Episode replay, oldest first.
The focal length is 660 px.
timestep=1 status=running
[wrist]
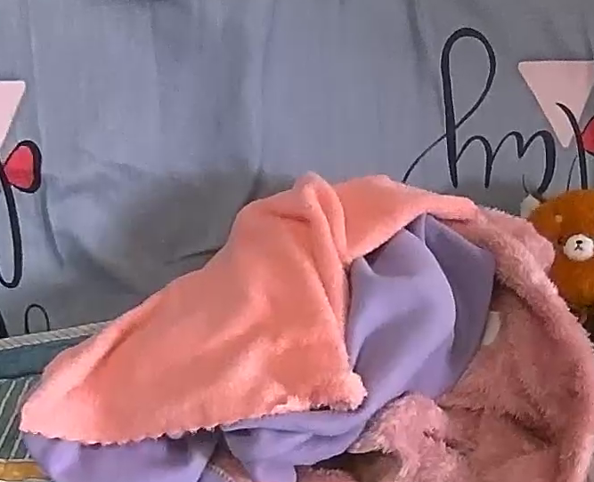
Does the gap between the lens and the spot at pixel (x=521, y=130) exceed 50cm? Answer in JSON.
{"estimate": true}
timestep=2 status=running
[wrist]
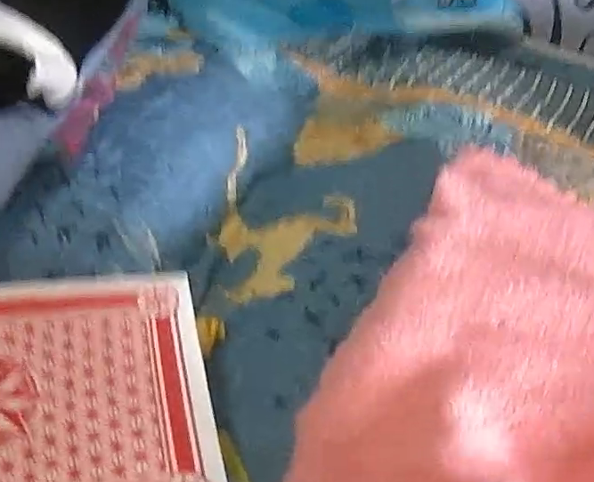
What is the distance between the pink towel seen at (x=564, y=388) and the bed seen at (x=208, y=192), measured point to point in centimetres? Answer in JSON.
{"estimate_cm": 24.4}
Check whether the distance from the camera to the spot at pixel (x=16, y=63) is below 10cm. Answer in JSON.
{"estimate": false}
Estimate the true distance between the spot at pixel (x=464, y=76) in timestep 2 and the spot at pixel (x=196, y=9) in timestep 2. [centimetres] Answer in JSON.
{"estimate_cm": 22.8}
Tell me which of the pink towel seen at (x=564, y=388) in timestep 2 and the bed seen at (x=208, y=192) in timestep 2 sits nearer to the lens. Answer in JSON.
{"estimate": "pink towel"}
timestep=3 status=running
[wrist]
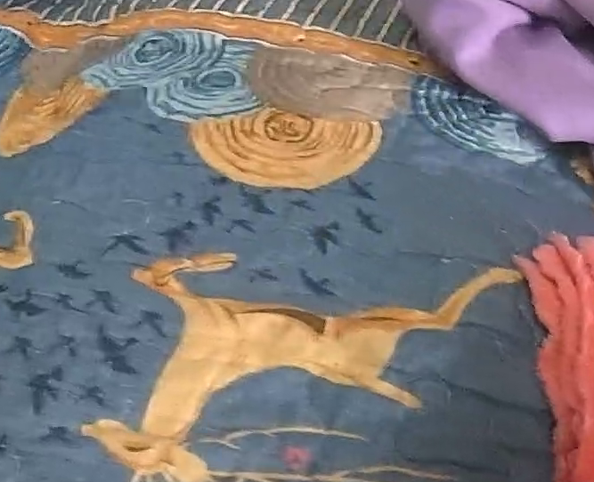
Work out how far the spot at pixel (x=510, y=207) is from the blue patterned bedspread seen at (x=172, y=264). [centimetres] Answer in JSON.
{"estimate_cm": 16.9}
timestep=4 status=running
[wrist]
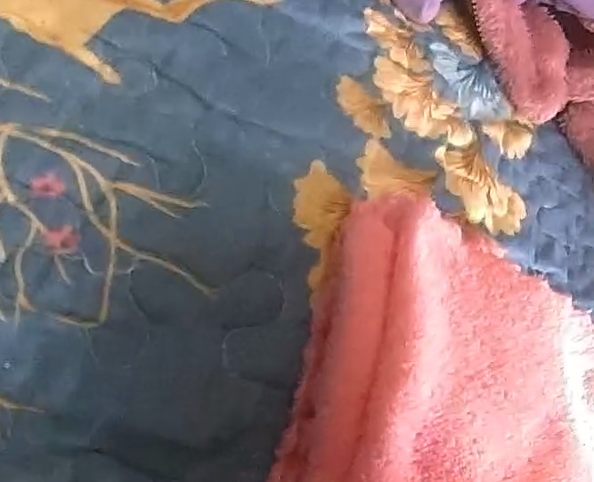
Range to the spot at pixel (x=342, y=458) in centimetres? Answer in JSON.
{"estimate_cm": 18.4}
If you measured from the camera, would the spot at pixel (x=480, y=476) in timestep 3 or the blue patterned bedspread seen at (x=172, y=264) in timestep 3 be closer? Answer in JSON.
{"estimate": "spot at pixel (x=480, y=476) in timestep 3"}
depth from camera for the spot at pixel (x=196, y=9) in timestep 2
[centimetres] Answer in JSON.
{"estimate_cm": 48.1}
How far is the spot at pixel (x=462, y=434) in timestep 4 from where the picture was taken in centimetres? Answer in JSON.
{"estimate_cm": 19.9}
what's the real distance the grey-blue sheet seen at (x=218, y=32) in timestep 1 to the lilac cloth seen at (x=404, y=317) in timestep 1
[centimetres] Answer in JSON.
{"estimate_cm": 33.4}
